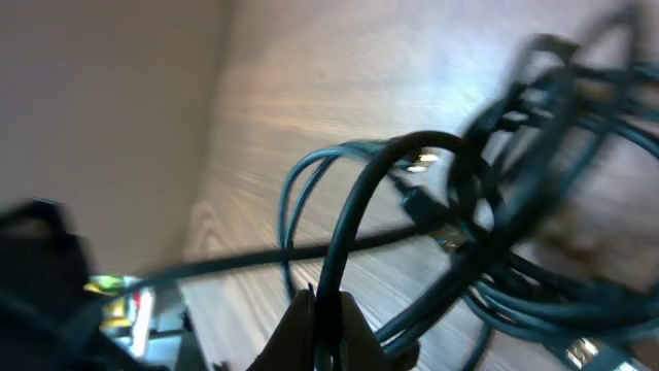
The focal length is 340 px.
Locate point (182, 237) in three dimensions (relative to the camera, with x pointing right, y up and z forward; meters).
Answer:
(-0.345, -0.127, 0.802)

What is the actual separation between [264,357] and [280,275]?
333mm

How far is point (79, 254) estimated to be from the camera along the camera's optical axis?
0.14 m

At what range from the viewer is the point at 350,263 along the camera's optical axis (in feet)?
0.92

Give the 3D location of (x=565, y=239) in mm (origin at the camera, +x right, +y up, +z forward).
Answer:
(111, -25, 153)

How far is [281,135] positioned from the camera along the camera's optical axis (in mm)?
423

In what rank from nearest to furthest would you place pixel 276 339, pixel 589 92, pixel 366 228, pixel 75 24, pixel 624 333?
pixel 276 339
pixel 624 333
pixel 589 92
pixel 366 228
pixel 75 24

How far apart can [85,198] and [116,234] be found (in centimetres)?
10.0

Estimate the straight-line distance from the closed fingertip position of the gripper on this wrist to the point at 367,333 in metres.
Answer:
0.03

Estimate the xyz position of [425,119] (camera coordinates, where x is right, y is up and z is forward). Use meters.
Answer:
(0.069, 0.046, 0.231)

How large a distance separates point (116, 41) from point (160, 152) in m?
0.23

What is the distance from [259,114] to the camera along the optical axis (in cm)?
49.4

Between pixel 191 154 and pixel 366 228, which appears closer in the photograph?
pixel 366 228

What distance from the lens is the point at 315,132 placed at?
0.35 metres

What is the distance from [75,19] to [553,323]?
0.82m

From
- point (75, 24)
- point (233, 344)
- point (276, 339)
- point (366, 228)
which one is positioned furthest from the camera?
point (75, 24)

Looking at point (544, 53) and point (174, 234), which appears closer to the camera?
point (544, 53)

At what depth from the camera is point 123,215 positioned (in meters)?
0.73

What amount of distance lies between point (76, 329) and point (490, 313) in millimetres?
161

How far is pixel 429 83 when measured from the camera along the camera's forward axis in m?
0.23

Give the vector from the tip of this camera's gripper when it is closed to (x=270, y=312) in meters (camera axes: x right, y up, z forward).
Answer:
(-0.065, -0.114, 0.294)

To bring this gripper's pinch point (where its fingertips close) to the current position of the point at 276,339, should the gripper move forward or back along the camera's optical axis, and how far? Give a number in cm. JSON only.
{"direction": "back", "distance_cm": 3.0}

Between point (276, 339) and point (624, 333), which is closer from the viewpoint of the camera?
point (276, 339)

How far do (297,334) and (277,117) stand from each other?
39.4 centimetres

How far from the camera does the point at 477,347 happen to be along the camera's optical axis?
0.591 ft

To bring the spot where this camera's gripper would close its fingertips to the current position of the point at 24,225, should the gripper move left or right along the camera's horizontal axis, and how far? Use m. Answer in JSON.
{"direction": "left", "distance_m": 0.122}

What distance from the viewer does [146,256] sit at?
77.4 centimetres
